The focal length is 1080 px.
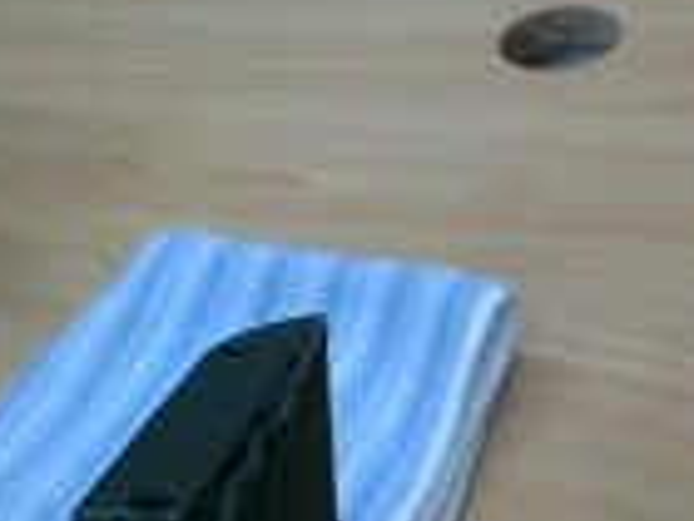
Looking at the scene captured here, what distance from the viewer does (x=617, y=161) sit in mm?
351

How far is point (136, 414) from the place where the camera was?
0.956ft

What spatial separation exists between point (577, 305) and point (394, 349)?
5.9cm

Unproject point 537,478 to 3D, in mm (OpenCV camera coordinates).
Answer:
(47, 54, 260)

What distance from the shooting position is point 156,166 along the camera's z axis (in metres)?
0.421

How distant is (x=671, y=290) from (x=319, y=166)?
5.70 inches

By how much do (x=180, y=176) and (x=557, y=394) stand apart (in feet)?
0.609

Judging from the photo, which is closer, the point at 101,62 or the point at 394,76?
the point at 394,76

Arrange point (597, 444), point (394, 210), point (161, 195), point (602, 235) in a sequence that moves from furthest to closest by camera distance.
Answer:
point (161, 195)
point (394, 210)
point (602, 235)
point (597, 444)

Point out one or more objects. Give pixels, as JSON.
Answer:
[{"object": "towel", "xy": [86, 444]}]

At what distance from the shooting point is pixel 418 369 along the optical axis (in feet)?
0.899

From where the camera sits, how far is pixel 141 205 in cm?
40.1

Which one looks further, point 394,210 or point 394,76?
point 394,76

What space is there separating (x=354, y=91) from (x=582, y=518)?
225mm

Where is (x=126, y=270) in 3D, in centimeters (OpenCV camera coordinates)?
(-6.1, 0.3, 32.6)

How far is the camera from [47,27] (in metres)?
0.543

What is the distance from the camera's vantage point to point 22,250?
398 mm

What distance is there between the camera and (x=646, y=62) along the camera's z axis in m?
0.393
